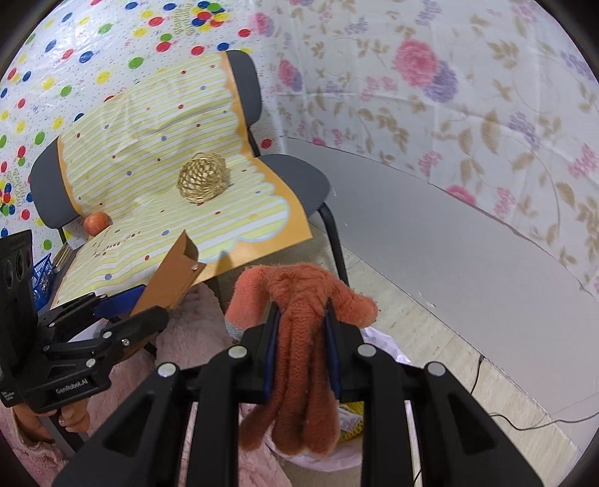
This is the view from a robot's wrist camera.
[request] What distance separates the spot at (117, 156) from the camera?
[reply] Around 0.432 m.
[request] Camera distance of the spot at (179, 246)?
[reply] Somewhere near 0.195 m.
[request] What is the depth value of the spot at (260, 399)?
[reply] I'd estimate 0.065 m.
[request] Find the distance between the spot at (212, 214) and the camera.
[reply] Around 0.369 m.
[request] Compare the depth of the spot at (152, 157) and the spot at (192, 198); which is closer to the camera?
[reply] The spot at (192, 198) is in front.
[request] Could you estimate how far the spot at (143, 221) is from the camera?
[reply] Depth: 0.401 m.
